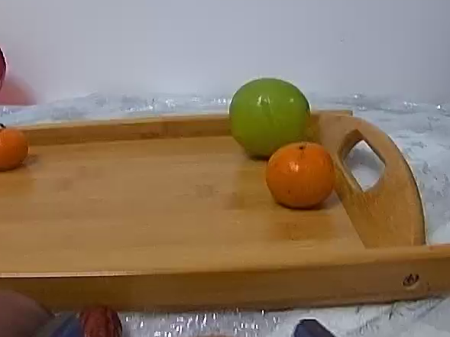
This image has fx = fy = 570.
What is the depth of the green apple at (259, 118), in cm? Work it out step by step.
True size ~ 5.6 cm
Endpoints: (230, 118), (308, 118)
Size in pixels = 308 - 230 = 78 px
Depth = focal length * true size / size in pixels = 570 * 5.6 / 78 = 40.9 cm
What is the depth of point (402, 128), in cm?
52.9
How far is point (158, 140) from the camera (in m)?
0.476
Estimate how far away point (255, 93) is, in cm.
40.2
